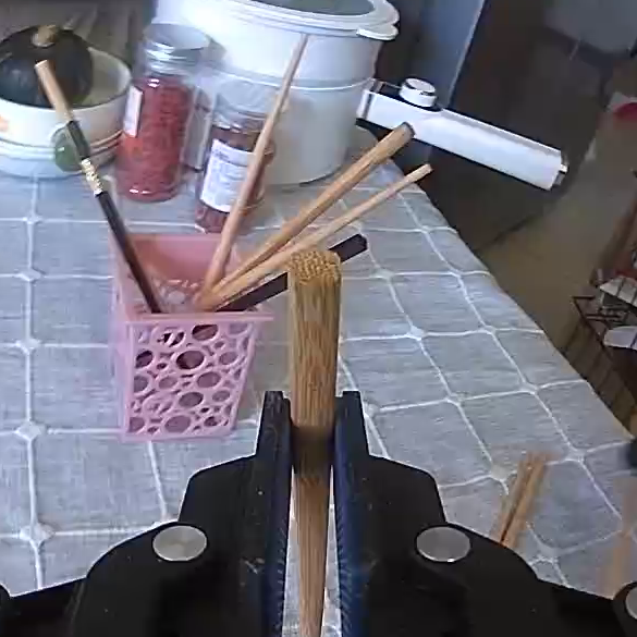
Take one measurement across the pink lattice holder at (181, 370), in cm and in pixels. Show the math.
Real size ≈ 12.1 cm
Edge pixels: (187, 234), (194, 437)
Size in the image = √((194 - 187)² + (437 - 234)²) = 203 px
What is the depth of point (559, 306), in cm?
120.7
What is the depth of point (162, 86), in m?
0.52
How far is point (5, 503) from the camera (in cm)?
31.6
